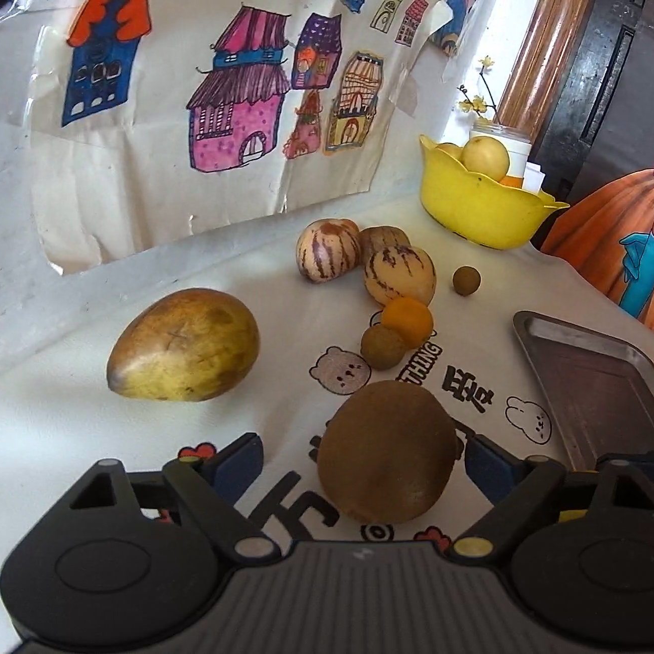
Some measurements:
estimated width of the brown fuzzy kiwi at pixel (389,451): 0.051 m
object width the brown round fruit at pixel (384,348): 0.025 m
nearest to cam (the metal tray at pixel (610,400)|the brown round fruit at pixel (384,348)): the brown round fruit
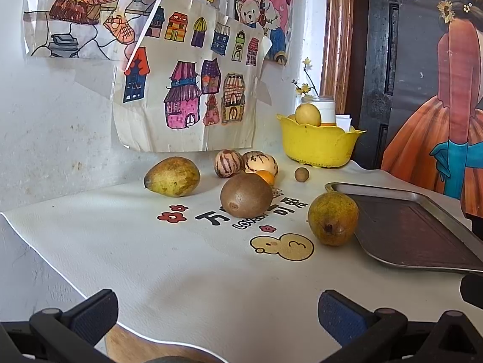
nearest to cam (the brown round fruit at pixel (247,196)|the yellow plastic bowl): the brown round fruit
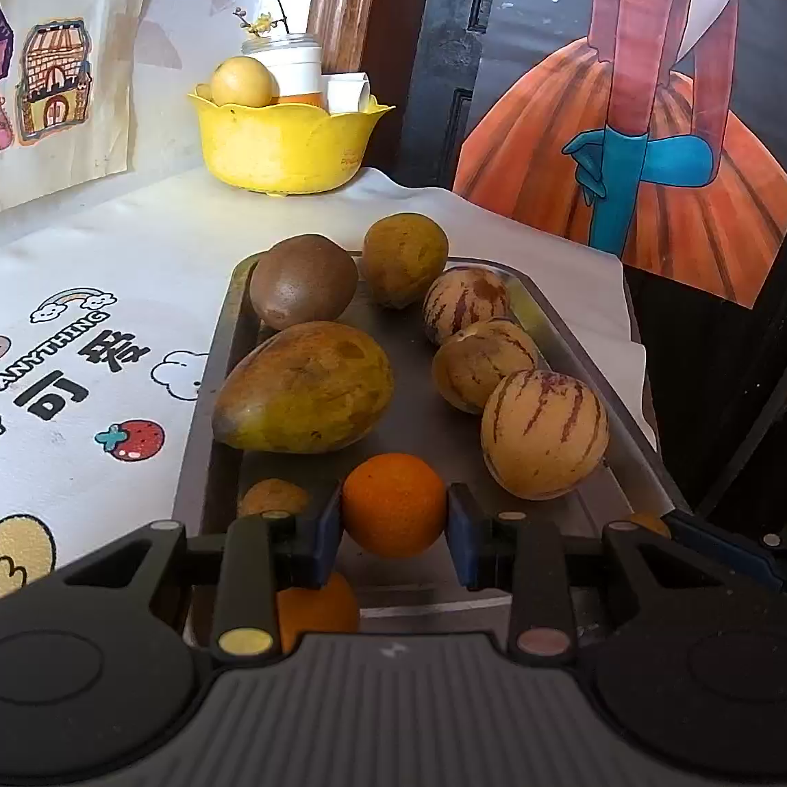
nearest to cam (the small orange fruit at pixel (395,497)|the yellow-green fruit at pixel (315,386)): the small orange fruit
